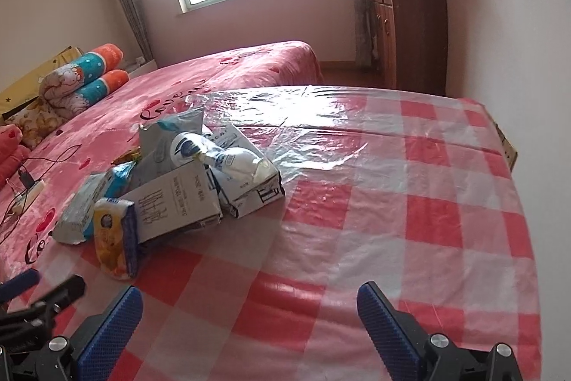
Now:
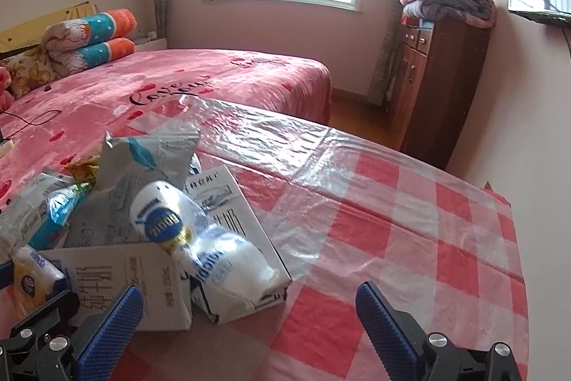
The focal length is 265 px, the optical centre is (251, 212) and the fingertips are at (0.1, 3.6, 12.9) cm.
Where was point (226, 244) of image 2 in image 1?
[232, 150]
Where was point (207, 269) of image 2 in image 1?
[221, 158]
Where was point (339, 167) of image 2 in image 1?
[318, 108]
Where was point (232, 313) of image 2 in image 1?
[248, 207]
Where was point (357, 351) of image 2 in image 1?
[348, 211]
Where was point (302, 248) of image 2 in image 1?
[295, 160]
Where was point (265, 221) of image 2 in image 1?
[266, 153]
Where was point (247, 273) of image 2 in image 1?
[246, 158]
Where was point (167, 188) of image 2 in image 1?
[190, 133]
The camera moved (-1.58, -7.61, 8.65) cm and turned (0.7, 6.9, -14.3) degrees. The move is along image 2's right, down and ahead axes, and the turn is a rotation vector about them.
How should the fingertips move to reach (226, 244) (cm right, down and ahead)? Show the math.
Match in image 1: (232, 150)
Lens distortion: small
With the camera's turn undone = (232, 150) rotated by (-0.7, -6.9, 14.3) degrees = (216, 146)
Parallax in y = 146 - 244 = -98 px
Pixels from centre = 146 - 212 = -66 px
Depth = (focal length × move down - pixels from centre × move ahead) / parallax = (265 × (-7.61) - (-66) × 8.65) / (-98) = (-2016.65 - (-570.9)) / (-98) = -1445.75 / (-98) = 14.8 cm
Right of the camera = (x - centre x) × depth / focal length = (226 - 251) × 14.8 / 265 = -1.4 cm
Down from the camera = (y - centre y) × depth / focal length = (244 - 212) × 14.8 / 265 = 1.8 cm
From the fingertips = (right, down, depth) - fingertips = (-1.4, 1.8, 14.8) - (0.1, 3.6, 12.9) = (-1.5, -1.8, 1.9) cm
Between the fingers? no
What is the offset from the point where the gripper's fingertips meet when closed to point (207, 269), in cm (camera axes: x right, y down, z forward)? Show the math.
Match in image 1: (221, 158)
Lens distortion: small
With the camera's turn undone = (221, 158) rotated by (-0.7, -6.9, 14.3) degrees = (203, 151)
Parallax in y = 151 - 269 = -118 px
Pixels from centre = 151 - 212 = -61 px
Depth = (focal length × move down - pixels from centre × move ahead) / parallax = (265 × (-7.61) - (-61) × 8.65) / (-118) = (-2016.65 - (-527.65)) / (-118) = -1489 / (-118) = 12.6 cm
Right of the camera = (x - centre x) × depth / focal length = (207 - 251) × 12.6 / 265 = -2.1 cm
Down from the camera = (y - centre y) × depth / focal length = (269 - 212) × 12.6 / 265 = 2.7 cm
From the fingertips = (right, down, depth) - fingertips = (-2.1, 2.7, 12.6) - (0.1, 3.6, 12.9) = (-2.2, -0.9, -0.3) cm
Between the fingers? maybe
